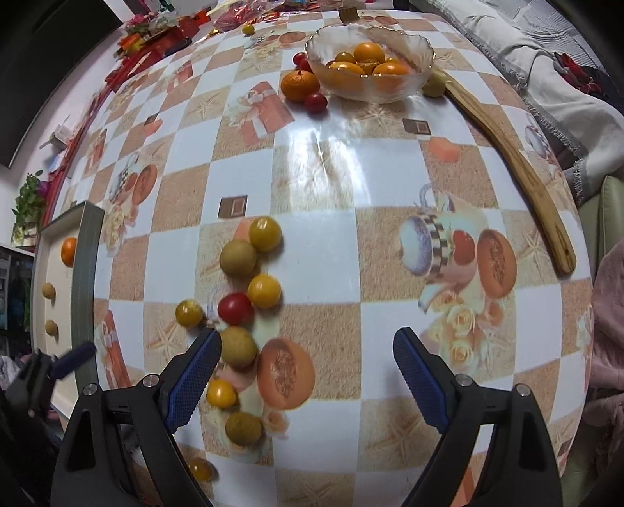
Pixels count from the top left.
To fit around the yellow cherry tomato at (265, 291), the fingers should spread 2.1 centimeters.
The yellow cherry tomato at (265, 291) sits 14.9 centimeters from the camera.
